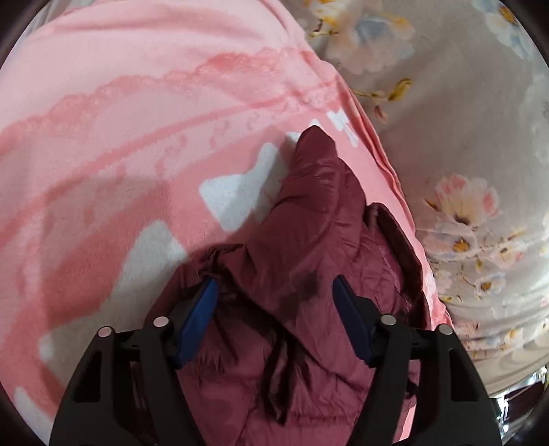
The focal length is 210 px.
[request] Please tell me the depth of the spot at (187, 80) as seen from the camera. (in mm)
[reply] It's 171 millimetres away.
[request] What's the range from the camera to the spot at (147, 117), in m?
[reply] Close to 0.130 metres.
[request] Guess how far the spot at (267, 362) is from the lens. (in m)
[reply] The spot at (267, 362) sits about 0.114 metres away.
